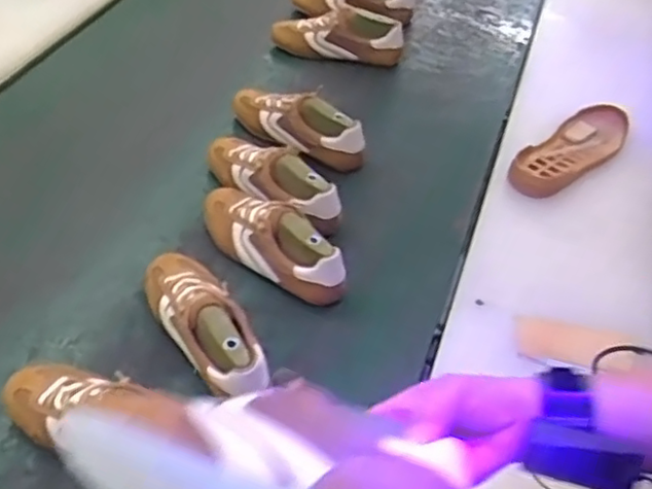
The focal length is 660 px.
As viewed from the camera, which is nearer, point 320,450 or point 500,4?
point 320,450

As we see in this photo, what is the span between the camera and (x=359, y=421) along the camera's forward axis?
0.41m

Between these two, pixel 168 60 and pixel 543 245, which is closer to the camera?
pixel 543 245

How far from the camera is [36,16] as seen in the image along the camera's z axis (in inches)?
53.26

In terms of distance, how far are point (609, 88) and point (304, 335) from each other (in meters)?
0.72

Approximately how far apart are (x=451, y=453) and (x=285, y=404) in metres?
0.11

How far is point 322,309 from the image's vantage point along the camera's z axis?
0.86 metres

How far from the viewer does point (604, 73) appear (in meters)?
1.16

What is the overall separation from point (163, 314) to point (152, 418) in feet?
1.38

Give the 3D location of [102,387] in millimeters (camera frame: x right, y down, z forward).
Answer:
(-233, 149, 692)

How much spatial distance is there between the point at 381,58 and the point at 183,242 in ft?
1.85

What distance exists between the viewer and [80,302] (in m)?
0.90

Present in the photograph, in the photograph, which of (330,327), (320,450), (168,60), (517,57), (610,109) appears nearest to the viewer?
(320,450)

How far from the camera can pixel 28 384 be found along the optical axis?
2.375 ft

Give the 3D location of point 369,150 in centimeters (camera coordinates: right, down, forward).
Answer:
(7.2, -15.4, 108.3)

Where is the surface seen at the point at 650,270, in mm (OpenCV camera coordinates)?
(534, 42, 1076)

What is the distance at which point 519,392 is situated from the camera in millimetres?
452

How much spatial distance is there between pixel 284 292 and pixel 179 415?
0.48m

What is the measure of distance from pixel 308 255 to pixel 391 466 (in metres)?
0.47

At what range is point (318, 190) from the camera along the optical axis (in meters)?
0.91

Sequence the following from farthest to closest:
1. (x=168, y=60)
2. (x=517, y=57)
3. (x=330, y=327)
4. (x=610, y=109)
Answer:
(x=168, y=60)
(x=517, y=57)
(x=610, y=109)
(x=330, y=327)

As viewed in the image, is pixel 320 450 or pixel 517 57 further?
pixel 517 57

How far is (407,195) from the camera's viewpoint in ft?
3.50
